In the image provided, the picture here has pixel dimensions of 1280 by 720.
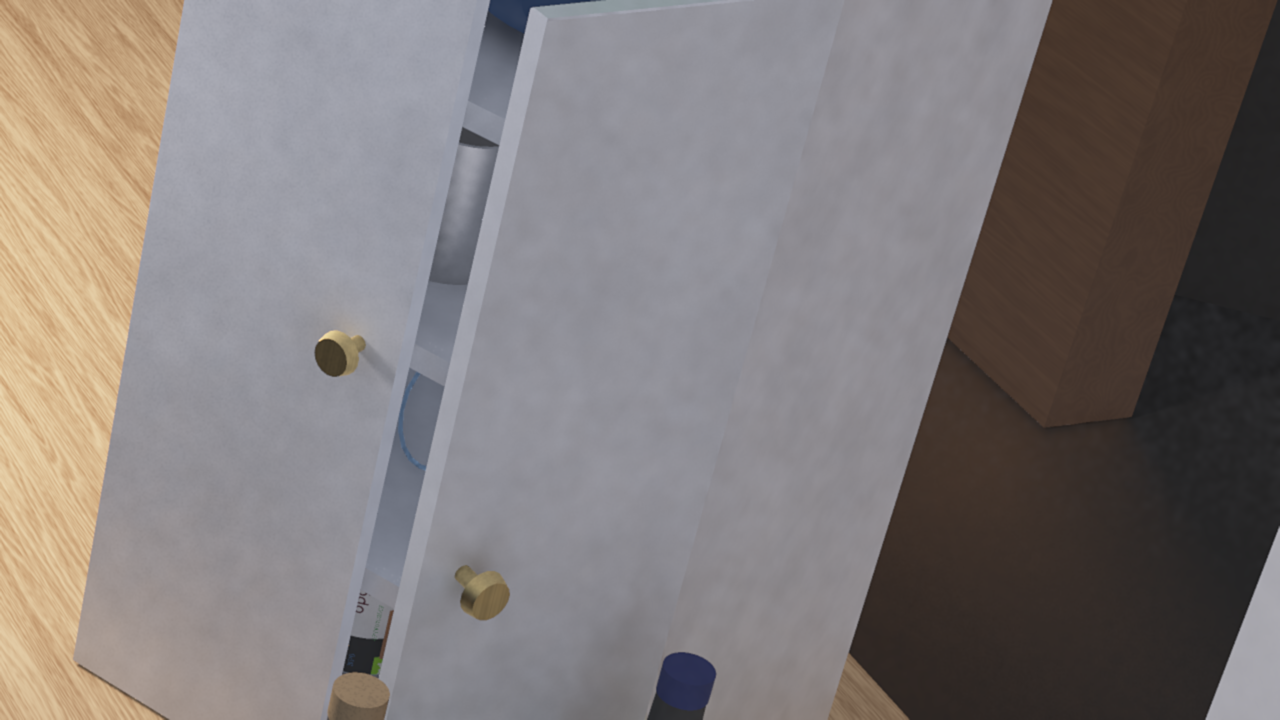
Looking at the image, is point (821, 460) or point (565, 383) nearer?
point (565, 383)

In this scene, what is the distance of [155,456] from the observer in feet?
6.727

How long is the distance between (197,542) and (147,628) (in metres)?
0.086

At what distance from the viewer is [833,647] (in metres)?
2.181

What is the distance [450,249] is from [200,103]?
0.176 meters

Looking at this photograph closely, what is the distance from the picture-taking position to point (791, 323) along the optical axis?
6.047 ft

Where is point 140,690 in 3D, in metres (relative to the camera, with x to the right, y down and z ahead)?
(-0.326, 0.216, 2.126)

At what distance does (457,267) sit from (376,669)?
12.99 inches

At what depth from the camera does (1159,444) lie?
13.815 ft

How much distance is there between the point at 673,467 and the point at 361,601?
410 mm

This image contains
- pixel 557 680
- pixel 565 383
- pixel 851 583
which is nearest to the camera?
pixel 565 383

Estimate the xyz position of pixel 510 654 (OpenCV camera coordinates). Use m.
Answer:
(-0.072, 0.164, 1.806)

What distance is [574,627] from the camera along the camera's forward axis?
5.998 feet

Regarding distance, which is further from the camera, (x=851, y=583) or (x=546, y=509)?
(x=851, y=583)

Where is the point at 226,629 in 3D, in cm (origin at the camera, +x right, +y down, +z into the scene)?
(-26.3, 17.1, 206.6)

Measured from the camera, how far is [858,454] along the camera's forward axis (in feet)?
6.713

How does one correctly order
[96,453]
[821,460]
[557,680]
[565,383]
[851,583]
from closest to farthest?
[565,383] → [557,680] → [821,460] → [851,583] → [96,453]

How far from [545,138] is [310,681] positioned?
0.556 m

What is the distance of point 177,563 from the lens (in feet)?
6.793

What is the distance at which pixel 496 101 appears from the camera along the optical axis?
185.5cm

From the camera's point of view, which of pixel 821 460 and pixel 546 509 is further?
pixel 821 460

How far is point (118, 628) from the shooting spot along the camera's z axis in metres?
2.119

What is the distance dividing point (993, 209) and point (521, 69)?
2684mm
